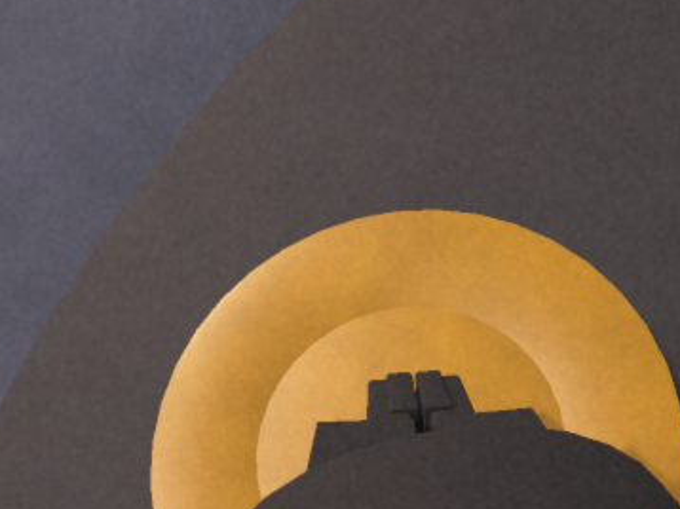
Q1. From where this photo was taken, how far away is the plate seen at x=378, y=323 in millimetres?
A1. 228 millimeters

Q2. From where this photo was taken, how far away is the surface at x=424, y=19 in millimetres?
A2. 372 millimeters

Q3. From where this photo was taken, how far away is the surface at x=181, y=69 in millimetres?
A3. 671 millimeters

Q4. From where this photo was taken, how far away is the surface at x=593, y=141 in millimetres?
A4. 263 millimeters

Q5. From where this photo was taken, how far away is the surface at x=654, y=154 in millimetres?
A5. 248 millimeters

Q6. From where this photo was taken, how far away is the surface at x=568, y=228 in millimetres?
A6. 235 millimeters

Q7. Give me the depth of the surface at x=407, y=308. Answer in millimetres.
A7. 228 millimeters

